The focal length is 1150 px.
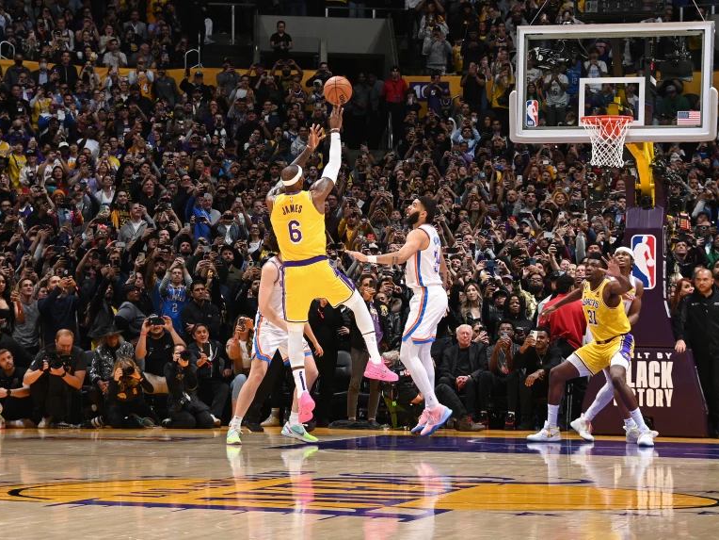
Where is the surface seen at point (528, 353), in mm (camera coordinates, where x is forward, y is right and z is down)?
(13856, 2029, 1006)

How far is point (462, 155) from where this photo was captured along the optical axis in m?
20.8

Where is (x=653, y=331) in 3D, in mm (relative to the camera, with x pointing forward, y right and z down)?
(12933, 3296, 686)

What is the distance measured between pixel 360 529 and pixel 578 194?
13.5 m

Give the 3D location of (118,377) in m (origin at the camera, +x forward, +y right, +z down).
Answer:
(14.01, -2.94, 1.31)

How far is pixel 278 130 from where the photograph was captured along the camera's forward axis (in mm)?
21179

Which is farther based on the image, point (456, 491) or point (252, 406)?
point (252, 406)

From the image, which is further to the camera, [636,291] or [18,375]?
[18,375]

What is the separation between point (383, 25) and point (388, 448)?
16735mm

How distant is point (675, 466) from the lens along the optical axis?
30.0 feet

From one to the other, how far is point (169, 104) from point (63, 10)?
382 centimetres

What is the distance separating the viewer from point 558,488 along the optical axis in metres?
7.54

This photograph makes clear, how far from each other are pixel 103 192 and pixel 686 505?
13.7 metres

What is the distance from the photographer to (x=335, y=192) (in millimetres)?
19170

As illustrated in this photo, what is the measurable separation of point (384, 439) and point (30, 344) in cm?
587

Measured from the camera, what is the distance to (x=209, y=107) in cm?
2197

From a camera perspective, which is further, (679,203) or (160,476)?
(679,203)

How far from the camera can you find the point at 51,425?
577 inches

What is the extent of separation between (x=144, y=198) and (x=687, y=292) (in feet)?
29.2

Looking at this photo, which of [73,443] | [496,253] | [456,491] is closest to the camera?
[456,491]

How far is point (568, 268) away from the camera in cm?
1517

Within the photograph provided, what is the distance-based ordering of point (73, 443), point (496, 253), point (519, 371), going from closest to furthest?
1. point (73, 443)
2. point (519, 371)
3. point (496, 253)

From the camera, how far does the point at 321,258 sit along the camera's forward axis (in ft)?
35.5
